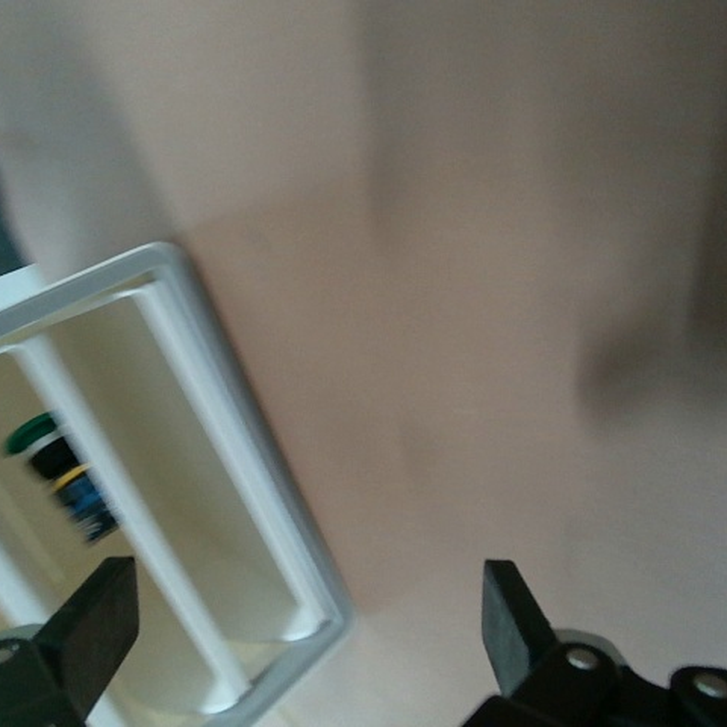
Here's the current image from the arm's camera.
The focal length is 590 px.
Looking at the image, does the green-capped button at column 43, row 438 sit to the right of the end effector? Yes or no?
no
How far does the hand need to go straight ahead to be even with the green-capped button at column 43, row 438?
About 172 millimeters, forward only.
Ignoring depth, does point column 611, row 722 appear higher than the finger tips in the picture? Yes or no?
No.
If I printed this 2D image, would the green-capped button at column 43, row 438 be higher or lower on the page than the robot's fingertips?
In the 2D image, the green-capped button at column 43, row 438 appears higher than the robot's fingertips.
